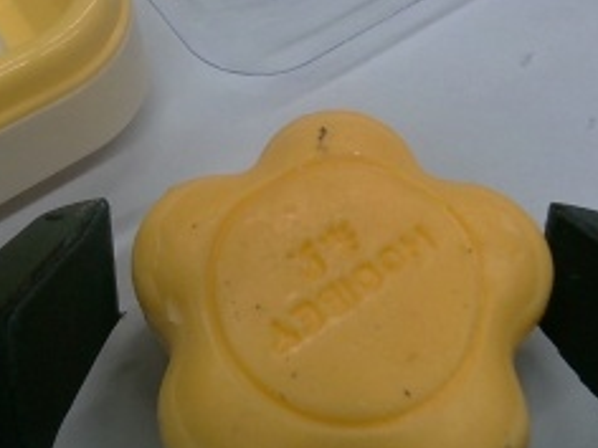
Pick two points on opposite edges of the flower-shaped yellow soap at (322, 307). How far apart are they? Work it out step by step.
Actual size ≈ 5.5 cm
Endpoints: (143, 307), (543, 307)
Size in pixels = 543 − 143 = 400 px
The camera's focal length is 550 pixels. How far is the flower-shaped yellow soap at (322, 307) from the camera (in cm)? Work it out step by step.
Distance = focal length × actual size ÷ size in pixels = 550 × 5.5 ÷ 400 = 7.6 cm
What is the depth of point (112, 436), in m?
0.10
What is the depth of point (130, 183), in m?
0.12
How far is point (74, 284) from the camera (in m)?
0.08
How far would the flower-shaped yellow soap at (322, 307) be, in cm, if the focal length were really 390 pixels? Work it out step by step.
Distance = focal length × actual size ÷ size in pixels = 390 × 5.5 ÷ 400 = 5.4 cm
